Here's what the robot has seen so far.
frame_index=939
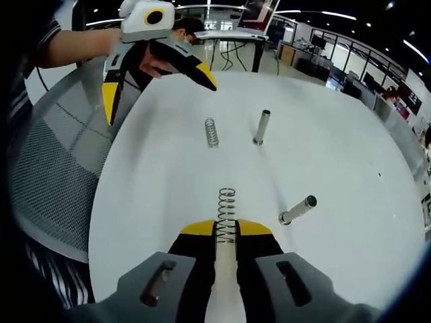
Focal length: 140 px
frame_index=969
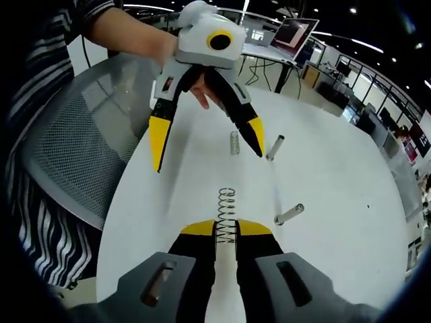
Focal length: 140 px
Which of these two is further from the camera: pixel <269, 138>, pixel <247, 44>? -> pixel <247, 44>
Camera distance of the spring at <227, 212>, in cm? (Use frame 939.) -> 14.9
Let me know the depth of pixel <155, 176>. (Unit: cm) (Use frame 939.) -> 17.5
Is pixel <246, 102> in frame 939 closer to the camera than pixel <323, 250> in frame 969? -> No.
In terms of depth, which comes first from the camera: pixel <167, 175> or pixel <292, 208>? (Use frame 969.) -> pixel <292, 208>
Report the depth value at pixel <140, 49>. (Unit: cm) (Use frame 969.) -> 14.9
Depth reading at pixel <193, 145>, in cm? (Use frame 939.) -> 21.2
